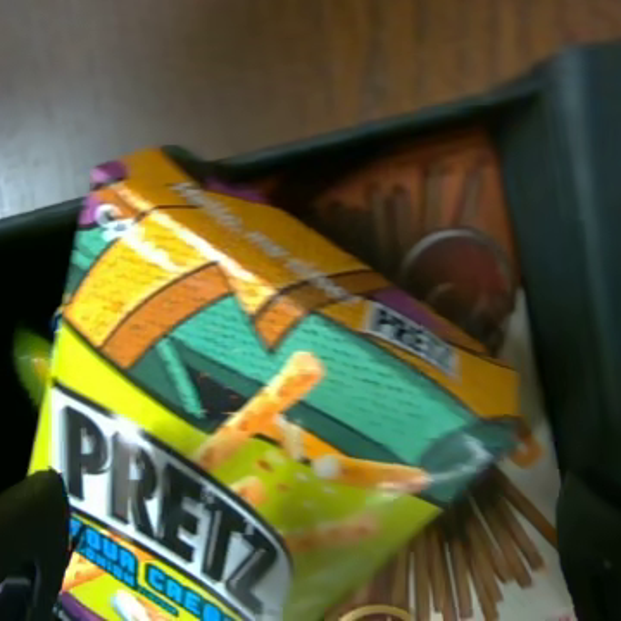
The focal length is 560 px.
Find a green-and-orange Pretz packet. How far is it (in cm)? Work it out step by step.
Pixel: (278, 413)
Endpoints: (50, 370), (494, 458)
Size in pixels = √((494 - 50)² + (458 - 370)²) = 453 px
Actual size ≈ 8.3 cm
Depth = focal length · actual size / size in pixels = 560 · 8.3 / 453 = 10.3 cm
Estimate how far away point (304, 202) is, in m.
0.137
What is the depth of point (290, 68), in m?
0.184
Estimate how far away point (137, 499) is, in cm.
10.7
